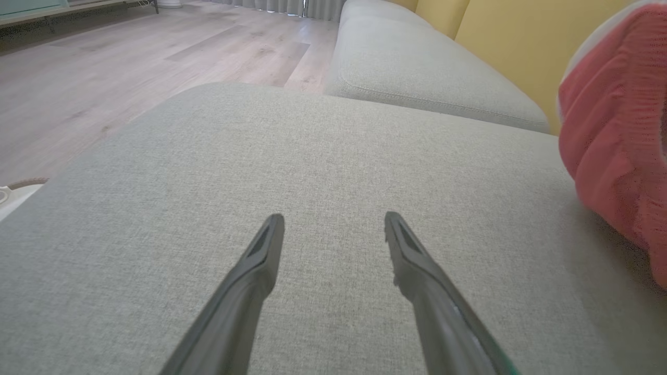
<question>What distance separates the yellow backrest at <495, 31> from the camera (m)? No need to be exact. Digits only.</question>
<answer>0.98</answer>
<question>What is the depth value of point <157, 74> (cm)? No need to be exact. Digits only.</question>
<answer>126</answer>
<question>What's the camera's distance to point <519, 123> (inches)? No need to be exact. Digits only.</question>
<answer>23</answer>
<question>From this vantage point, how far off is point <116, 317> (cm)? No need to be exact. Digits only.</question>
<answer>14</answer>
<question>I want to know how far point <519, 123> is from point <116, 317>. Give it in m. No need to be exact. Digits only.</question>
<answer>0.75</answer>
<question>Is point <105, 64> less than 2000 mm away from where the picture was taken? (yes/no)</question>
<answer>Yes.</answer>
